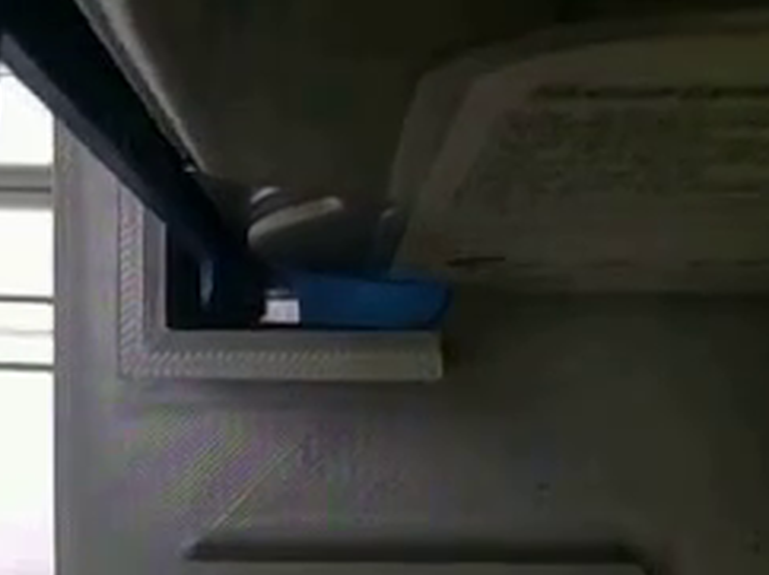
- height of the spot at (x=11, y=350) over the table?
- 0 millimetres.
